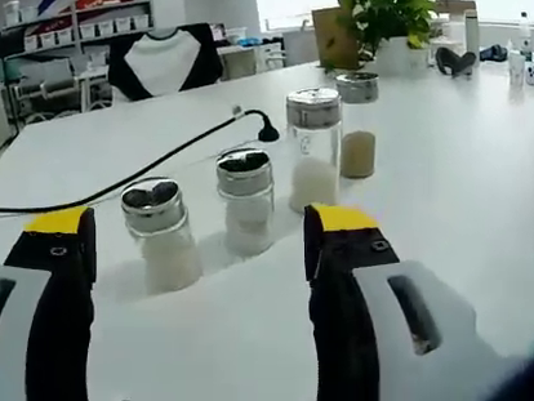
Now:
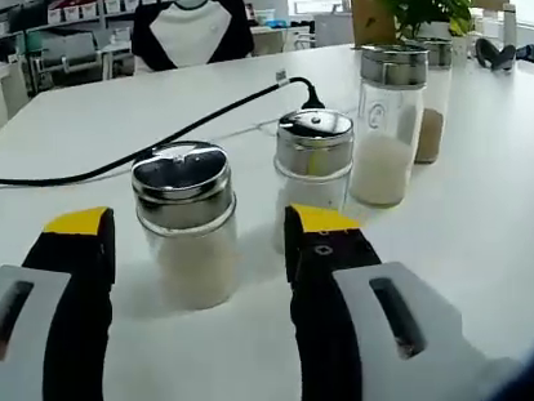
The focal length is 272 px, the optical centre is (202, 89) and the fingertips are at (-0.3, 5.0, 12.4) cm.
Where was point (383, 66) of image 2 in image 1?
[302, 113]
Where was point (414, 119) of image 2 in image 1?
[336, 145]
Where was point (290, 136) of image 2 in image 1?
[224, 171]
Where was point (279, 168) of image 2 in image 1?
[221, 193]
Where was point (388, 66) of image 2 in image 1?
[306, 113]
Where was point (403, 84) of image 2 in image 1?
[319, 125]
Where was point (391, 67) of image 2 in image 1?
[308, 114]
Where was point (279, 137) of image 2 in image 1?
[218, 171]
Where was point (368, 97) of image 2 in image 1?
[298, 132]
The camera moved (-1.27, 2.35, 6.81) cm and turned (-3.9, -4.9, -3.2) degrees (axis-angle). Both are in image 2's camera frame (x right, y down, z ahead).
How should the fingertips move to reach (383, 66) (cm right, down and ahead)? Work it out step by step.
In image 1: (302, 113)
Lens distortion: too large to triangulate
Estimated depth ≈ 14.9 cm
Right of the camera ≈ 11.9 cm
Down from the camera ≈ -1.5 cm
Offset = (right, down, depth) - fingertips = (11.9, -1.5, 14.9) - (-0.3, 5.0, 12.4) = (12.2, -6.5, 2.5) cm
Between the fingers? no
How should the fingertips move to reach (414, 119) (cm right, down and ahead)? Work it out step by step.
In image 1: (336, 145)
Lens distortion: too large to triangulate
Estimated depth ≈ 15.0 cm
Right of the camera ≈ 15.2 cm
Down from the camera ≈ 2.1 cm
Offset = (right, down, depth) - fingertips = (15.2, 2.1, 15.0) - (-0.3, 5.0, 12.4) = (15.5, -2.9, 2.6) cm
Between the fingers? no
